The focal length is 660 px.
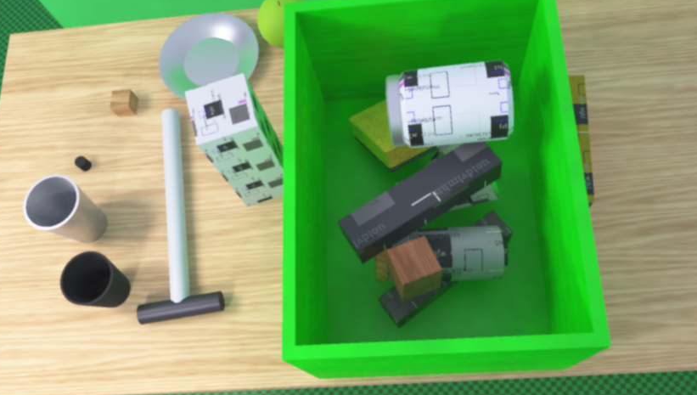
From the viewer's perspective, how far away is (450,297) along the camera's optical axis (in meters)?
0.84

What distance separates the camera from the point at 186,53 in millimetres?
1012

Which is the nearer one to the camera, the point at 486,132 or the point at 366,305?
the point at 486,132

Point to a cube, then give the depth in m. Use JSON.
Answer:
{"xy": [124, 103], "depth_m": 0.966}

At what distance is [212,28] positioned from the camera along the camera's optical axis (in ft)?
3.33

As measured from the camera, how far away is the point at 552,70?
70.0 centimetres

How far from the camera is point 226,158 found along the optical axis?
0.77 meters

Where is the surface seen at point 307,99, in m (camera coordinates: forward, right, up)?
(0.802, -0.049, 0.118)

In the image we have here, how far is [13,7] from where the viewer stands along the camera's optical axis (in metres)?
2.09

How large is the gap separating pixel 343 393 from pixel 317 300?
864 millimetres

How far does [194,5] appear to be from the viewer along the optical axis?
1215mm

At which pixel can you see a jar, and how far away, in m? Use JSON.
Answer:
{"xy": [450, 104], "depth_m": 0.684}

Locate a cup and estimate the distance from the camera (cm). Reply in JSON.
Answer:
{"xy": [93, 281], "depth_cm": 89.2}

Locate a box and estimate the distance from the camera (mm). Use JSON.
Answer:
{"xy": [238, 138], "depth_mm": 735}

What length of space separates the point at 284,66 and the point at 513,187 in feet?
1.15

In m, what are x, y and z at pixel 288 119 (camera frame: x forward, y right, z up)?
(0.708, -0.064, 0.084)

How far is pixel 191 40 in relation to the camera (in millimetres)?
1015

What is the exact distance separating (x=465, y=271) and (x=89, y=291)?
19.62 inches

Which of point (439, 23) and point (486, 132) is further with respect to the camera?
point (439, 23)

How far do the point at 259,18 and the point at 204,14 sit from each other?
11.4 cm
